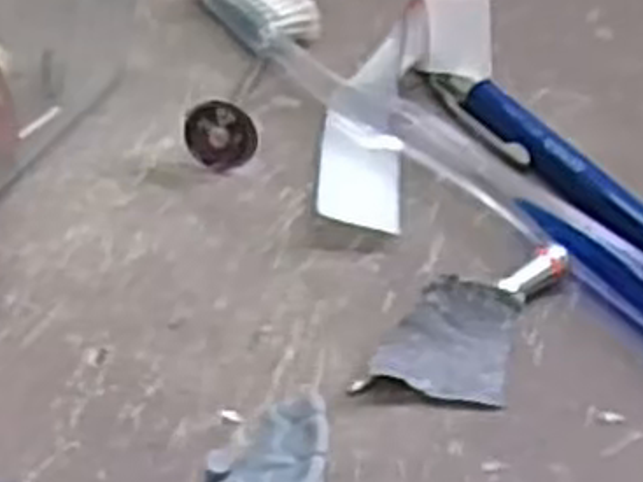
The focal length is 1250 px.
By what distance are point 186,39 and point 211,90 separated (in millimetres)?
23

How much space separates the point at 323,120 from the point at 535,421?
10.2cm

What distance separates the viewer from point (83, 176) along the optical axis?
0.30 meters

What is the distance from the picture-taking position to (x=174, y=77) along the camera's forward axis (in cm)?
33.1

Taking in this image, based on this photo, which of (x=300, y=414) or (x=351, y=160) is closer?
(x=300, y=414)

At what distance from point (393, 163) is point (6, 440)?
0.399 ft

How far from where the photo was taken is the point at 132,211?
0.29 m

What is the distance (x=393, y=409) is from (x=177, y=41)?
0.451 ft

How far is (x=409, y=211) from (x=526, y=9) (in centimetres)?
9.8

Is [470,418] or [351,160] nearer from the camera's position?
[470,418]

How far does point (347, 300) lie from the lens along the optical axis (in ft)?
0.90

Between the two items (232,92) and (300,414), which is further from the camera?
(232,92)

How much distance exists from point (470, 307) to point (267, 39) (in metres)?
0.10

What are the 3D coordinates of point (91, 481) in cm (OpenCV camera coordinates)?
(-4.4, 4.6, 23.5)

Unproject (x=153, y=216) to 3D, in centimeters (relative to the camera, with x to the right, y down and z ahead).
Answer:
(-3.9, -0.6, 29.0)

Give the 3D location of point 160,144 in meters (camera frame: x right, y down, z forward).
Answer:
(-0.040, -0.024, 0.308)

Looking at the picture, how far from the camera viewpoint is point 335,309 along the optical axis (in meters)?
0.27

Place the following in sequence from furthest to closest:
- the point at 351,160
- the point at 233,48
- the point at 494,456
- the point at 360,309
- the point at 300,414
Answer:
1. the point at 233,48
2. the point at 351,160
3. the point at 360,309
4. the point at 494,456
5. the point at 300,414

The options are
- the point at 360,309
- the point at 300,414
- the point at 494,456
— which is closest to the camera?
the point at 300,414

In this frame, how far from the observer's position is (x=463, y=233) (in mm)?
296

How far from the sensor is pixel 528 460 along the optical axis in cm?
24.9

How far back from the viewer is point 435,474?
244mm

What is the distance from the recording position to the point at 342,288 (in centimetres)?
27.8
